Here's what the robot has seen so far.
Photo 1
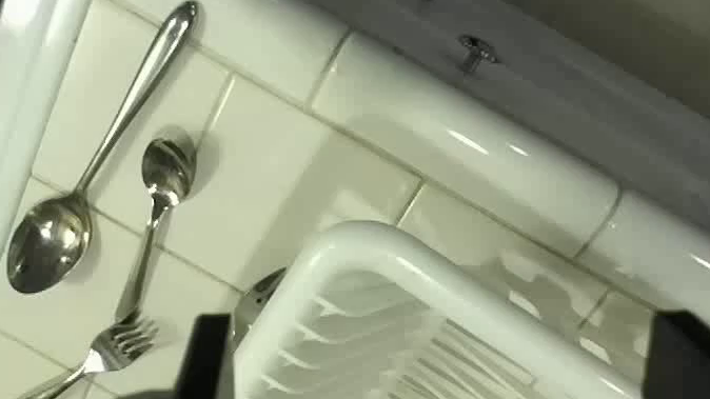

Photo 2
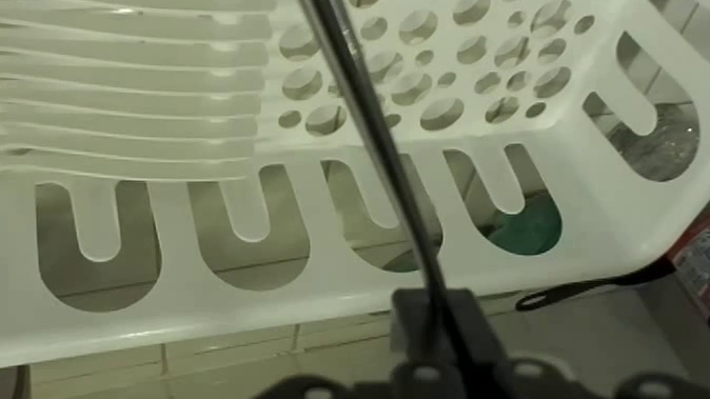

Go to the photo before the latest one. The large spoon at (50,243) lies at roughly 43.0 cm from the camera.
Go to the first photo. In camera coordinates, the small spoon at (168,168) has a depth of 40.0 cm.
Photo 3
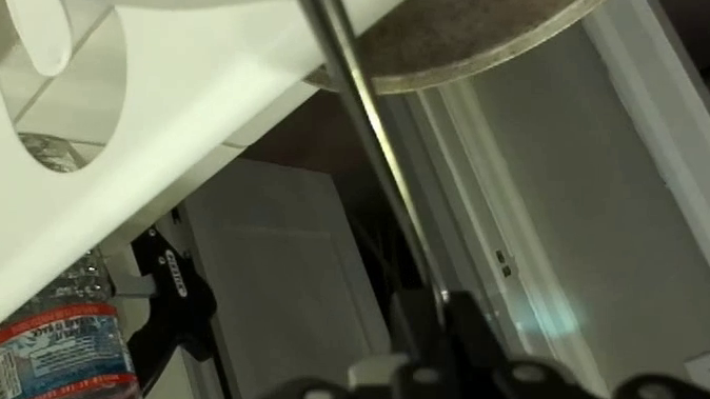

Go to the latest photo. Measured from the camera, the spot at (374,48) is 34.3 cm away.
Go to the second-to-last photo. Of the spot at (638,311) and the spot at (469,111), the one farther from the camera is the spot at (638,311).
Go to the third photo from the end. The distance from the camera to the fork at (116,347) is 46.3 cm.
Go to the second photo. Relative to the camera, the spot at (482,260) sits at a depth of 44.4 cm.
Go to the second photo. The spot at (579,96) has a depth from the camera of 49.8 cm.
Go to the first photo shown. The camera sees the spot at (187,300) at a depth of 44.7 cm.
